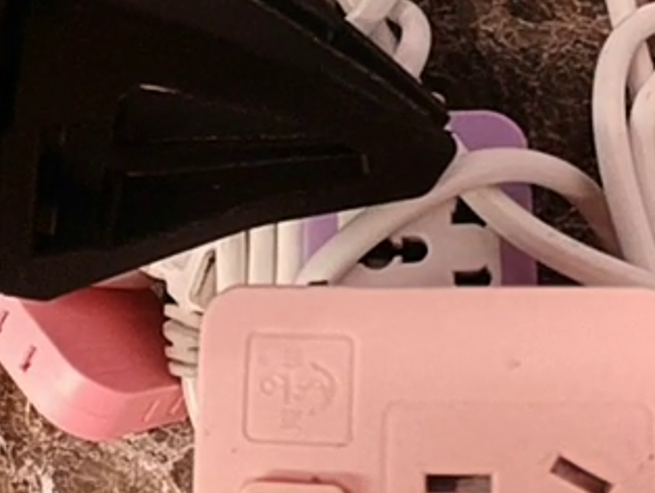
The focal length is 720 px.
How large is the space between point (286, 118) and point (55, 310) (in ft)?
0.353

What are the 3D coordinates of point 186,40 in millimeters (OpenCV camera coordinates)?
(-18, -25, 86)

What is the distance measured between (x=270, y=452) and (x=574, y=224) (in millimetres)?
100

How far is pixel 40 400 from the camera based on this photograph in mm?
176

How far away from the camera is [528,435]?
75 mm

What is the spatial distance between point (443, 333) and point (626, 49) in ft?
0.298

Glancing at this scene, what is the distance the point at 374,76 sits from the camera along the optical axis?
0.112 m

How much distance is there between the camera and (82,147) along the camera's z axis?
112 mm

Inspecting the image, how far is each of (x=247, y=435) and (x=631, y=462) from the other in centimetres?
4.4

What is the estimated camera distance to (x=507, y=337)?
0.078m

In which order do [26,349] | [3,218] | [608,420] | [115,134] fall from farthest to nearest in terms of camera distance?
[26,349] > [115,134] > [3,218] > [608,420]

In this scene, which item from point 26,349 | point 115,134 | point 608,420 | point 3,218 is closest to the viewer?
point 608,420

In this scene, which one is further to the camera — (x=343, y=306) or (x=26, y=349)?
(x=26, y=349)

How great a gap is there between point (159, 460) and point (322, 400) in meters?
0.164

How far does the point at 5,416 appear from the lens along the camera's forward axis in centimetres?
27.2

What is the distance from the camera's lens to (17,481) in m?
0.265

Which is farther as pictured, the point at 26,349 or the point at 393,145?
the point at 26,349

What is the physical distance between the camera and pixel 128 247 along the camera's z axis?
0.118m

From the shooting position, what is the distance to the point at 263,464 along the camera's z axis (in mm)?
80

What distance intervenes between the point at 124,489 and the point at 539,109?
183 millimetres

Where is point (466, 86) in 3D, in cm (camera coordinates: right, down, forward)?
(3.7, -4.3, 18.6)

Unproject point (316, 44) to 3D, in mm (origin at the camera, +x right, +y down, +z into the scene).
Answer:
(-2, -30, 103)

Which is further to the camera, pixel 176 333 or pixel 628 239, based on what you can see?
pixel 176 333
